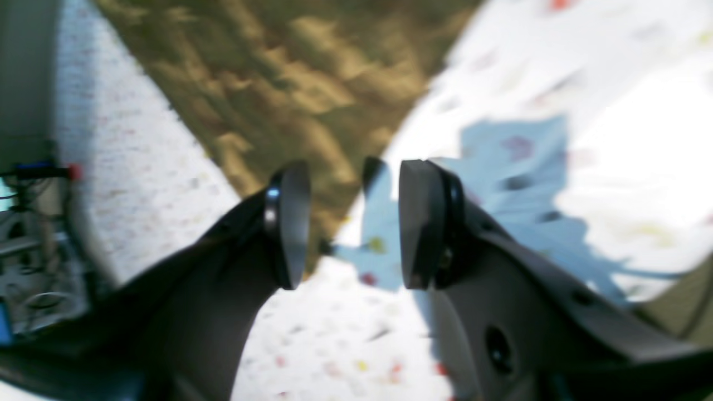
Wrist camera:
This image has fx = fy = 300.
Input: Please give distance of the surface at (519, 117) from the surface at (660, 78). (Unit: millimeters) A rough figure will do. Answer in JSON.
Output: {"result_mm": 43}
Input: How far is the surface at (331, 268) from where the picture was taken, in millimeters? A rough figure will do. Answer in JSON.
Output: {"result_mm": 207}
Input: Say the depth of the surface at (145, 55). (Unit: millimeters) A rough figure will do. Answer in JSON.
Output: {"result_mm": 317}
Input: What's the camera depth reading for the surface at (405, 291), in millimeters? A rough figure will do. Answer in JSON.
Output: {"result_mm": 174}
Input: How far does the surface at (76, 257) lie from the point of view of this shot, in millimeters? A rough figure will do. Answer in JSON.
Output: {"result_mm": 598}
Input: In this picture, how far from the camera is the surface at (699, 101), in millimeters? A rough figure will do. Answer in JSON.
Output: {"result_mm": 93}
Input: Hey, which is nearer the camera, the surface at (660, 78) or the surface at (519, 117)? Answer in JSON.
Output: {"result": "surface at (660, 78)"}
